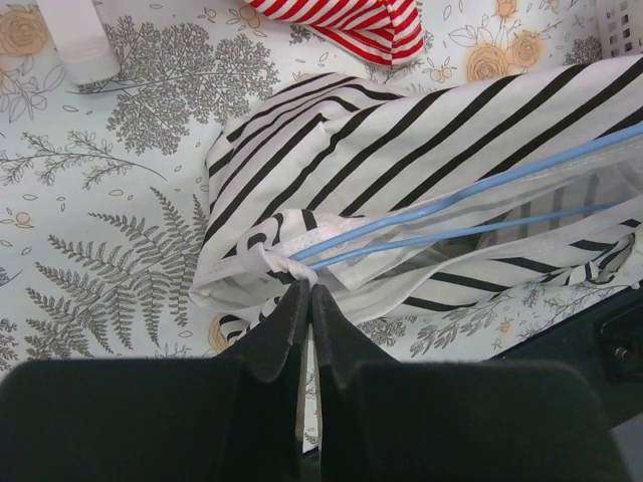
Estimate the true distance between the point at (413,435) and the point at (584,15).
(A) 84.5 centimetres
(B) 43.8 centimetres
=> B
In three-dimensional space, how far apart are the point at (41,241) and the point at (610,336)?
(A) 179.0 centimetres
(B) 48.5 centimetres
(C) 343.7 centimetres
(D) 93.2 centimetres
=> B
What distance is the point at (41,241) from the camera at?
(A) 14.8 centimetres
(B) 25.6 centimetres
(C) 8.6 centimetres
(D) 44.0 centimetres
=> B
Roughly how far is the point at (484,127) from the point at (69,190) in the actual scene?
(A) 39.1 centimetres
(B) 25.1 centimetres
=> B
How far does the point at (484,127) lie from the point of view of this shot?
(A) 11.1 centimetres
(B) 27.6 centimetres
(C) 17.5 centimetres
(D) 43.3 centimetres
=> C
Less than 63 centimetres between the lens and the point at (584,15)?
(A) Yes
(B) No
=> A
